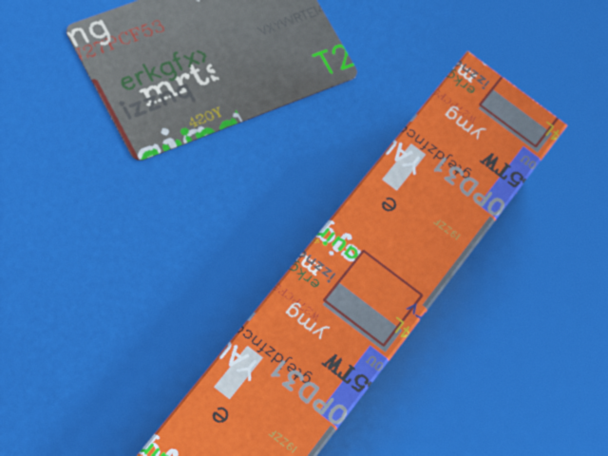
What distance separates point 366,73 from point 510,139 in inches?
2.78

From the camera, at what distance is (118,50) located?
24.72 inches

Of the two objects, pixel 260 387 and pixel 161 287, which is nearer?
pixel 260 387

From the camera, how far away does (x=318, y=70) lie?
0.642 m

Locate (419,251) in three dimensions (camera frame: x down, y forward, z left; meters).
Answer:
(0.007, 0.574, -0.035)

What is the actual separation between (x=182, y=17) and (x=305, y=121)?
0.179ft

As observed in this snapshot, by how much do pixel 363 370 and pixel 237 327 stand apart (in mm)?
60

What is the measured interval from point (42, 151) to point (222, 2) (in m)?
0.085

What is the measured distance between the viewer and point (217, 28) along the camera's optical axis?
640 mm

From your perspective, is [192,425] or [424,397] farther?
[424,397]

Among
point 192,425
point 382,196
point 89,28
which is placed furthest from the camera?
point 89,28

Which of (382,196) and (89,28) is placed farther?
(89,28)

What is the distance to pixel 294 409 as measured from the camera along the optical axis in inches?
21.42

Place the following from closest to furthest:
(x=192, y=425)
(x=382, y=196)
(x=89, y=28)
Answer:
1. (x=192, y=425)
2. (x=382, y=196)
3. (x=89, y=28)

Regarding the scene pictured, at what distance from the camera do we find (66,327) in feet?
1.921

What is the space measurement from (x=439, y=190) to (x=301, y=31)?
0.094 metres

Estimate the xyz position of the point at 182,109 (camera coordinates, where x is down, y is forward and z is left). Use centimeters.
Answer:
(-3.9, 62.4, 4.0)

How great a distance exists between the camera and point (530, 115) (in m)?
0.602

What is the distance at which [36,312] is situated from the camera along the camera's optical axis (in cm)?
58.5

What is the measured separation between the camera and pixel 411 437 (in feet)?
1.955

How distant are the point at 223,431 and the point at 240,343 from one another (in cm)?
2.8

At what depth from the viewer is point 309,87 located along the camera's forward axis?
638 millimetres

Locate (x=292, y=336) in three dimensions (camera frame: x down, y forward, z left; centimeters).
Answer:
(3.2, 55.3, 0.3)
